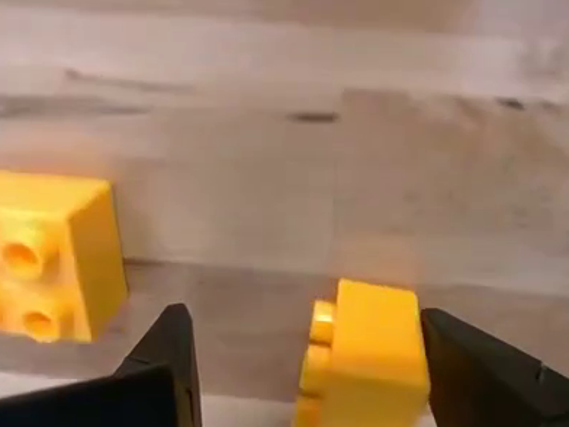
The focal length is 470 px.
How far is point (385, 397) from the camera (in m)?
0.091
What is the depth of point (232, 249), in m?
0.116
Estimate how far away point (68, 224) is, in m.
0.093
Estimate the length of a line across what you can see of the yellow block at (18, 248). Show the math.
Real size: about 3.5 cm
Endpoints: (18, 173), (18, 333)
Apparent size = 333 - 173 = 160 px
